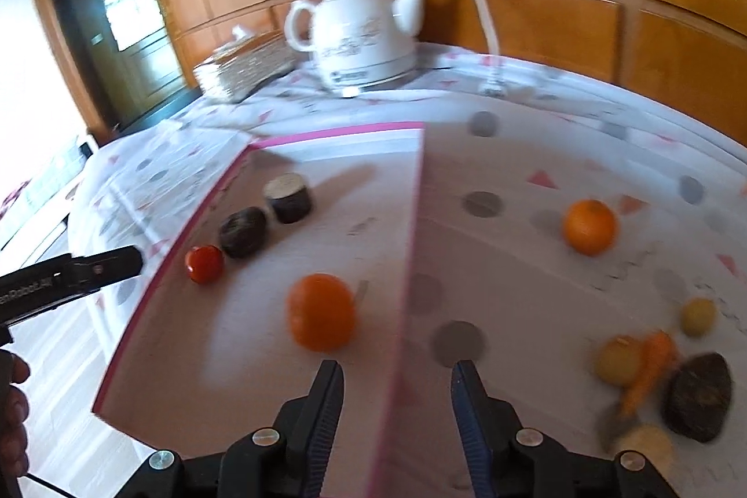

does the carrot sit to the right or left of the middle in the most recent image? right
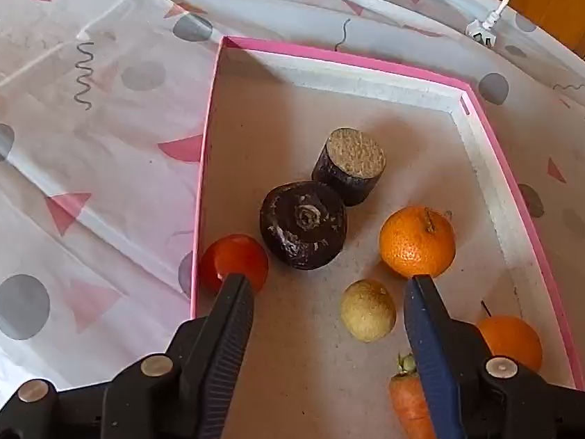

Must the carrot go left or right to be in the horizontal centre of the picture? left
